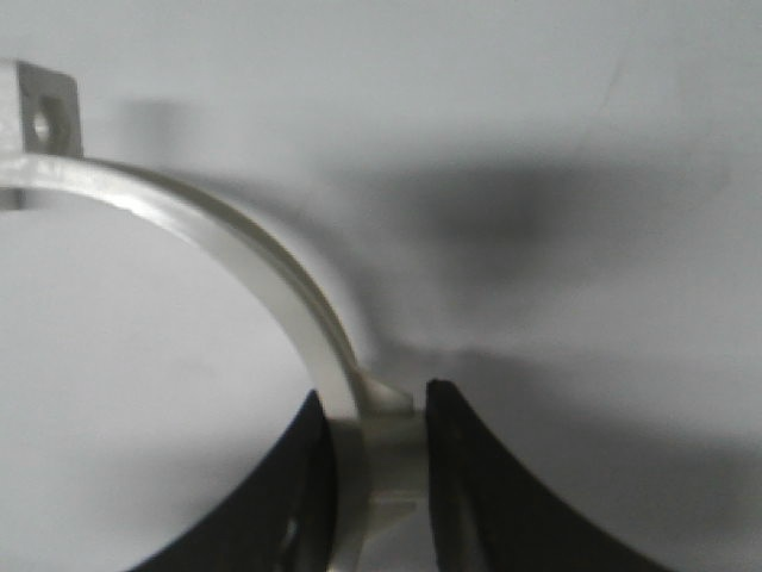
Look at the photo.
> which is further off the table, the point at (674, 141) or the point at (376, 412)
the point at (376, 412)
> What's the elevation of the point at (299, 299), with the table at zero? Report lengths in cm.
roughly 4.9 centimetres
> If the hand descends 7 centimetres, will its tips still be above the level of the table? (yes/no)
no
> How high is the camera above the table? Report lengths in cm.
roughly 14.9 centimetres
